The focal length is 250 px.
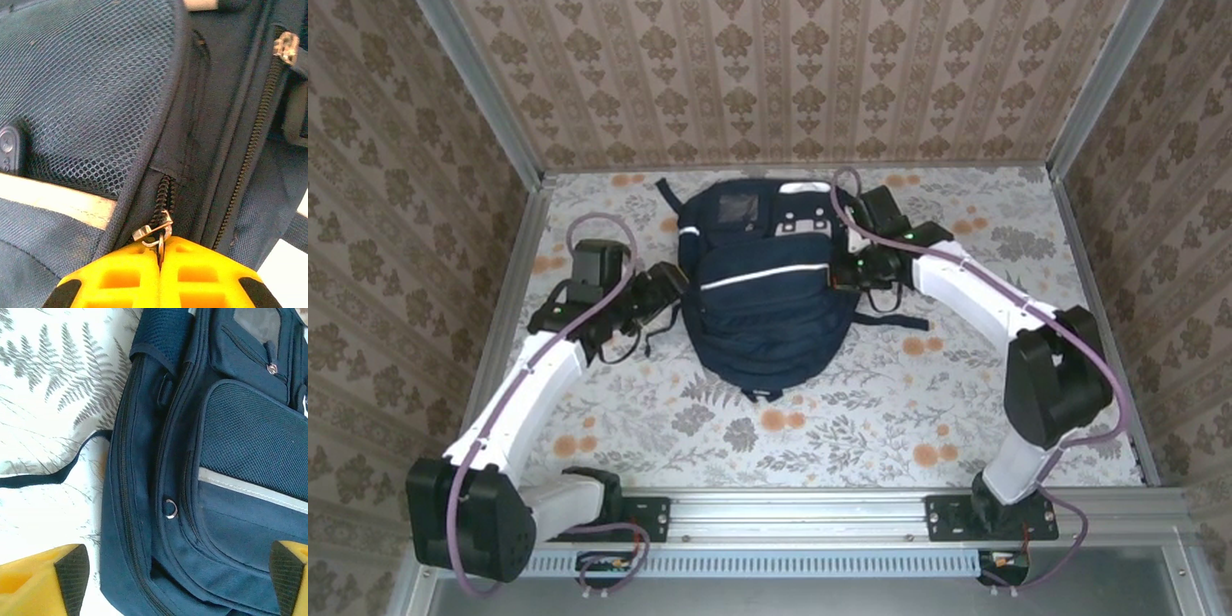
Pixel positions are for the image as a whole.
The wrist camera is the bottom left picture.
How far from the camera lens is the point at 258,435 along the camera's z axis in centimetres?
20.0

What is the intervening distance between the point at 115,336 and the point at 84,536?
0.197 m

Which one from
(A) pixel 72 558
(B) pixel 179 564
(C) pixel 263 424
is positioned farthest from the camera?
(C) pixel 263 424

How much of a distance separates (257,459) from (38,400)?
188 millimetres

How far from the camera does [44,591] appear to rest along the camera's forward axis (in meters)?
0.068

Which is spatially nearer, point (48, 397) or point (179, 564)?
point (179, 564)

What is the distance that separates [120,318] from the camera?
10.17 inches

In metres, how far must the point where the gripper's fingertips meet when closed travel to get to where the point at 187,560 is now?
0.087

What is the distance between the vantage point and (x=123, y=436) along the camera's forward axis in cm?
17.4

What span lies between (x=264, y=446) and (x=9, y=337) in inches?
8.89

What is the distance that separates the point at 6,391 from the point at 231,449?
7.22 inches

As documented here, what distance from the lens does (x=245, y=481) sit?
0.184m

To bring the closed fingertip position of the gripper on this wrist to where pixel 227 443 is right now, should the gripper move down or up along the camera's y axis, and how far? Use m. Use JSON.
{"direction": "up", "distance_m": 0.048}

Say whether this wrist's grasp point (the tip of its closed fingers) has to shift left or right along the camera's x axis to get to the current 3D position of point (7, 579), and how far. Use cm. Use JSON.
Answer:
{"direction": "left", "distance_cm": 5.1}

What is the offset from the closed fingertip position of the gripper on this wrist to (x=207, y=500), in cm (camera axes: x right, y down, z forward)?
(2.8, -0.8, 7.9)

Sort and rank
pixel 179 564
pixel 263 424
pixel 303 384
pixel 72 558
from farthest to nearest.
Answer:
1. pixel 303 384
2. pixel 263 424
3. pixel 179 564
4. pixel 72 558

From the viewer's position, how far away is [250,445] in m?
0.195

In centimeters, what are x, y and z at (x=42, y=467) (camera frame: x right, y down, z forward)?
(-9.4, 0.5, 21.9)

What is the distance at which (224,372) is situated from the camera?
0.713 feet

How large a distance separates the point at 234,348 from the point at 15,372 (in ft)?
0.637

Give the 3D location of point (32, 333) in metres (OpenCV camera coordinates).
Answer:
(-0.102, -0.108, 0.217)

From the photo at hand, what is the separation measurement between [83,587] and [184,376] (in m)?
0.162

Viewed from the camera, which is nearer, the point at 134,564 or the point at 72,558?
the point at 72,558

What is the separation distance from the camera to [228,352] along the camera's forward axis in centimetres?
22.7

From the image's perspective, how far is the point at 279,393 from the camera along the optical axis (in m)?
0.263

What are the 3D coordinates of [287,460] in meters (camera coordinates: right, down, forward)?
(0.116, -0.001, 0.208)

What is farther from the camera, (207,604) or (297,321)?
(297,321)
